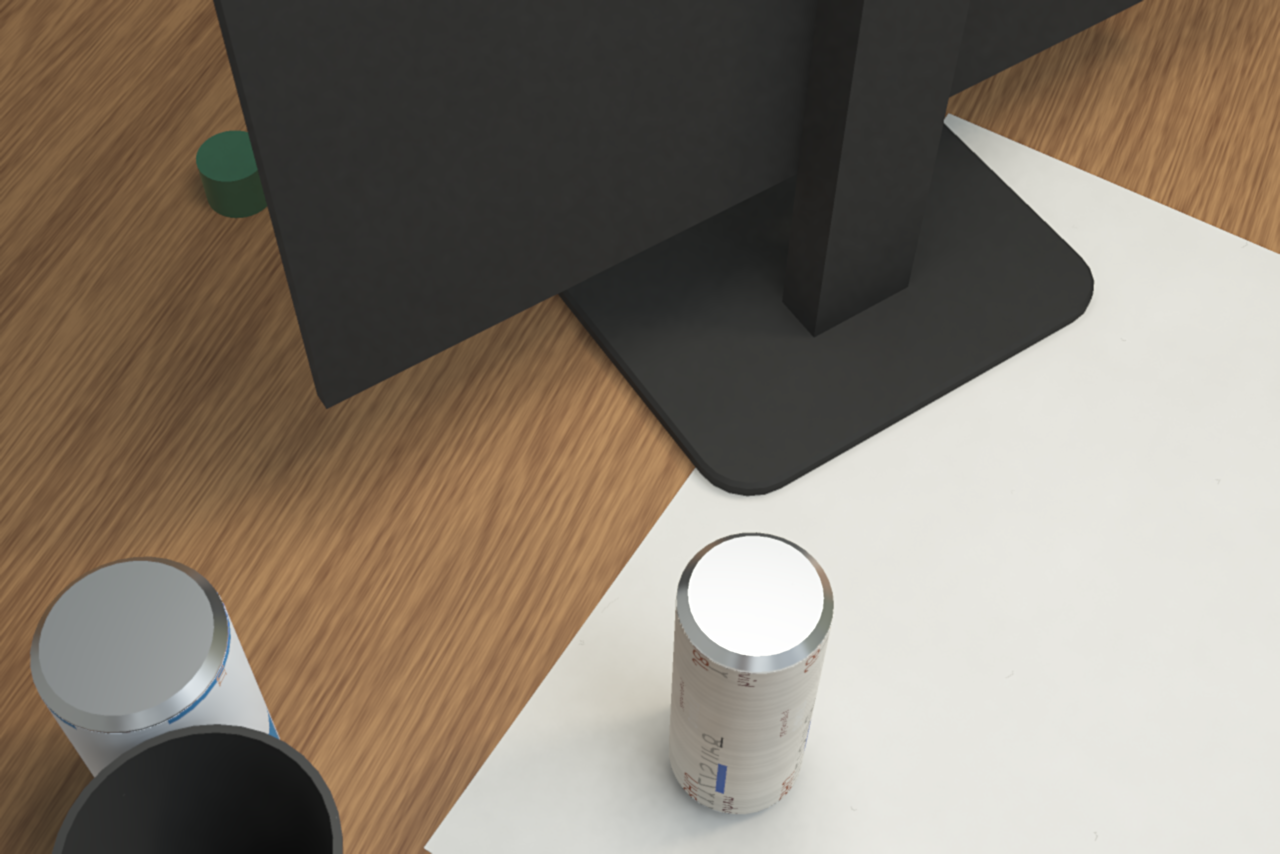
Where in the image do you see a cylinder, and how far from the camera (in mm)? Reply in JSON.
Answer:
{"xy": [230, 175], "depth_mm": 816}

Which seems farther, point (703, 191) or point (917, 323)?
point (917, 323)

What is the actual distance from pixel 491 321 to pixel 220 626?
170 mm

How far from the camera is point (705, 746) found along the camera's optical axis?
24.27 inches

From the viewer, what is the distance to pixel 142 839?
583 millimetres

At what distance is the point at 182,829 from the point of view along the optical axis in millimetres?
597

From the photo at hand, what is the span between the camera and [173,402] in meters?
0.774

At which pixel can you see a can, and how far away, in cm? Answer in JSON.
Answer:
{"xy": [141, 659], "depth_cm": 56.7}

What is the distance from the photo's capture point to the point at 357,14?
0.518m

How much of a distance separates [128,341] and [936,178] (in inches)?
15.59

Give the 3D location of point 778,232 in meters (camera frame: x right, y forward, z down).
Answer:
(0.067, 0.818, -0.094)

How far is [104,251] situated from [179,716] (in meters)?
0.335

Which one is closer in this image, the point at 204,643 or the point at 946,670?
the point at 204,643

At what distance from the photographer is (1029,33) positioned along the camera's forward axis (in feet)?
2.459

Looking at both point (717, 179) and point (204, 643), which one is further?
point (717, 179)

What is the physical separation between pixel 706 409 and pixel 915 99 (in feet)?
0.546

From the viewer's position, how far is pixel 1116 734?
68.4 centimetres

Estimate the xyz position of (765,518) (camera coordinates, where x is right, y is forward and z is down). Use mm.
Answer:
(55, 740, 40)

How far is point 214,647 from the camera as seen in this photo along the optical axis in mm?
571
